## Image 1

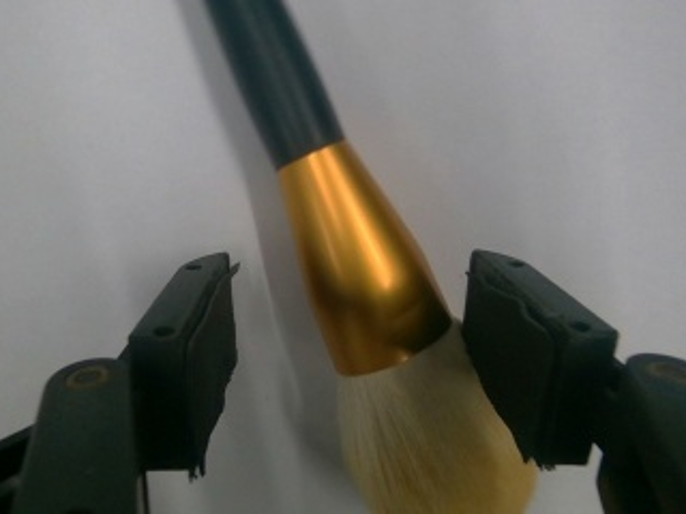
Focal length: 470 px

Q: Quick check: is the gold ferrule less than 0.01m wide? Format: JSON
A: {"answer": false}
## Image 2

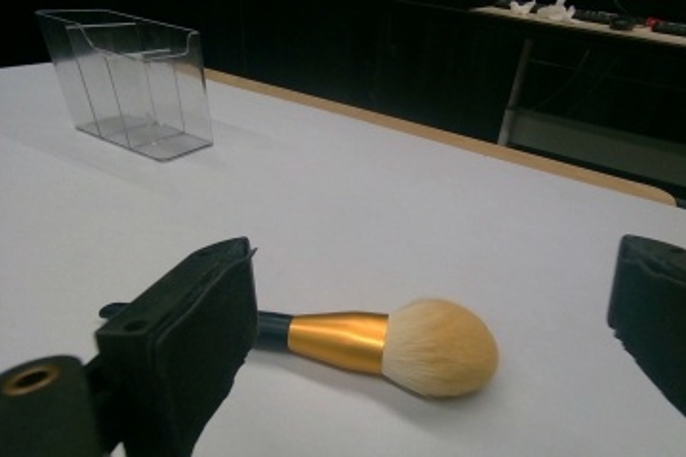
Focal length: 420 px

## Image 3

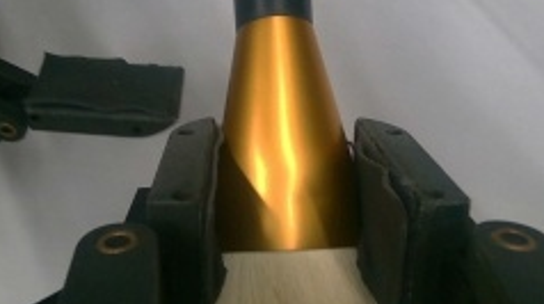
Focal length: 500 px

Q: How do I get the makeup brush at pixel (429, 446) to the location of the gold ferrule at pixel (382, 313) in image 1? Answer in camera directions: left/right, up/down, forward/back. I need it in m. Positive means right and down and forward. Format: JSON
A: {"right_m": -0.008, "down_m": -0.024, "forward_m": 0.000}
